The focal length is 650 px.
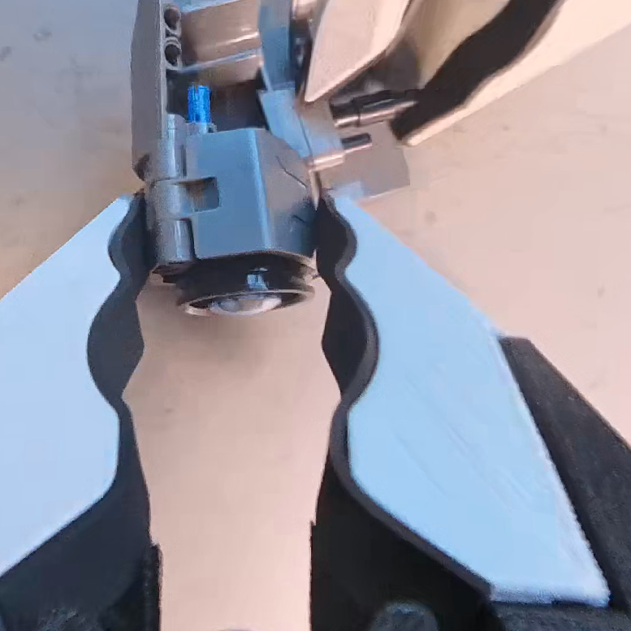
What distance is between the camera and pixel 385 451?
0.079m

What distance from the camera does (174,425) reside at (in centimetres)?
17.0

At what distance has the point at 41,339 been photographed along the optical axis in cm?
8.9

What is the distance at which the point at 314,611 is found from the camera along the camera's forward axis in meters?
0.184

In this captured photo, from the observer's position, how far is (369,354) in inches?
3.68

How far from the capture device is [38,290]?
98 millimetres
